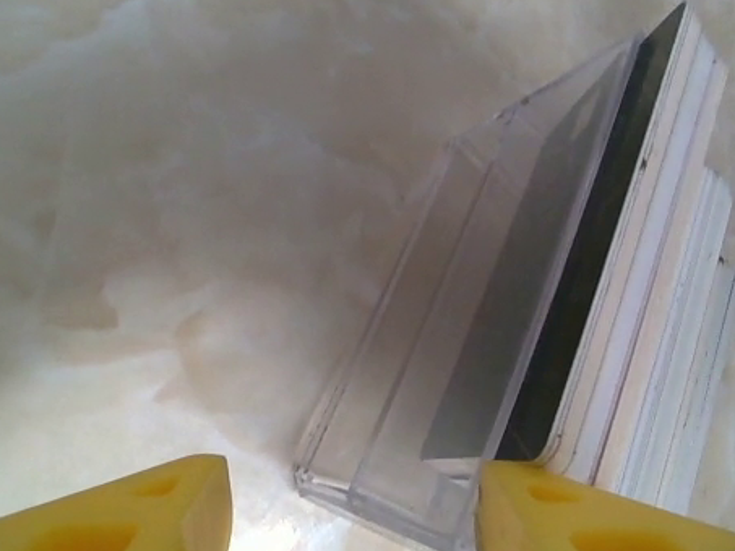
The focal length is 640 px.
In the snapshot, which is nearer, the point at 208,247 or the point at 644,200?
the point at 644,200

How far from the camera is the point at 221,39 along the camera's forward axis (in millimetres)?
134

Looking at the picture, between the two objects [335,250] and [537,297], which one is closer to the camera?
[537,297]

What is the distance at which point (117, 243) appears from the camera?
4.78 inches

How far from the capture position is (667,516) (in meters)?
0.07

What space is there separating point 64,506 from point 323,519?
0.09 meters

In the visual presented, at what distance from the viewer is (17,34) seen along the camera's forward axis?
108 millimetres

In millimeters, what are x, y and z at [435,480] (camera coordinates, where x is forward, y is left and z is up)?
(103, -11, -33)

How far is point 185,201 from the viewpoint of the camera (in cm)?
13.0

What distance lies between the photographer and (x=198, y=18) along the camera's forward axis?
131 mm

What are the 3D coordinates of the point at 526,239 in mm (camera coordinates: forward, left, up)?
(116, -29, 7)

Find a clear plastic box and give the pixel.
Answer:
(438,333)

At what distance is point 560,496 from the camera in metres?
0.08

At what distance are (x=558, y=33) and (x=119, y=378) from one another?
181mm

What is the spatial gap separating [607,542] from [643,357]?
3.2cm

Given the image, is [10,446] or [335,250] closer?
[10,446]

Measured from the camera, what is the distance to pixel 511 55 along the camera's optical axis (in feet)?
0.66

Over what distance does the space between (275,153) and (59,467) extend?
0.08 m
